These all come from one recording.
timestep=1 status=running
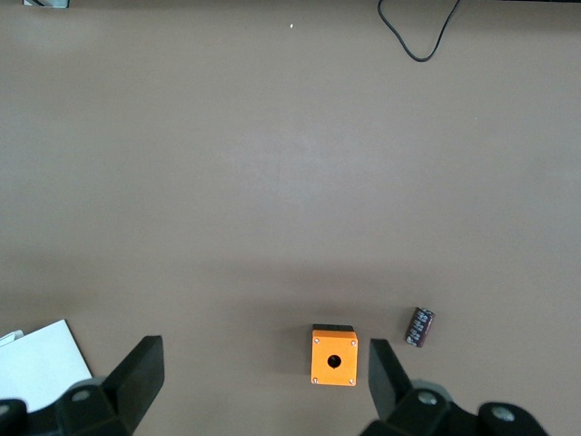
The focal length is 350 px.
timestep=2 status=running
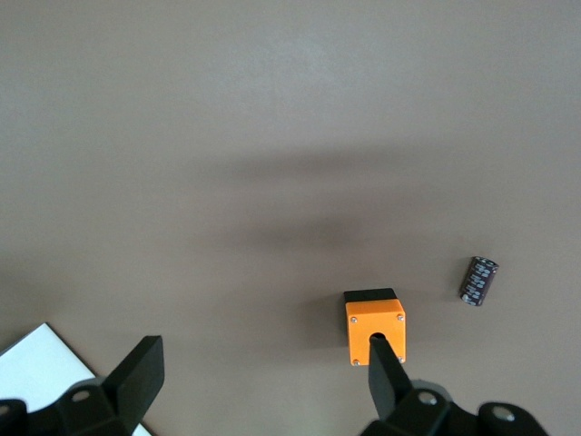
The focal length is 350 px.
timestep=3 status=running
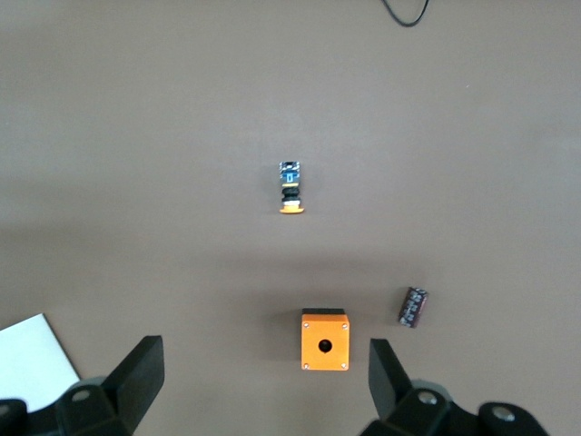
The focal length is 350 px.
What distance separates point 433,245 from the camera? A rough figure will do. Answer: It's about 58 cm away.
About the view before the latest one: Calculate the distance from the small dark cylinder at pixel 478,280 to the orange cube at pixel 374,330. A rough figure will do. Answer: Straight line: 16 cm.
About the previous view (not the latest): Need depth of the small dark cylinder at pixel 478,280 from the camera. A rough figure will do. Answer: Its depth is about 47 cm.
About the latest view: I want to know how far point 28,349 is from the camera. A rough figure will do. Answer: It's about 56 cm away.
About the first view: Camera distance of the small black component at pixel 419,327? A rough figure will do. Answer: I'd estimate 59 cm.
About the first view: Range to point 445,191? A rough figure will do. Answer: 60 cm, roughly.
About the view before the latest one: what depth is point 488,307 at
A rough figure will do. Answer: That's 51 cm.
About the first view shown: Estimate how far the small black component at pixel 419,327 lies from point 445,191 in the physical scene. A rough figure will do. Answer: Around 24 cm.
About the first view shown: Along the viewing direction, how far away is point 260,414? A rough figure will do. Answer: It's about 64 cm away.
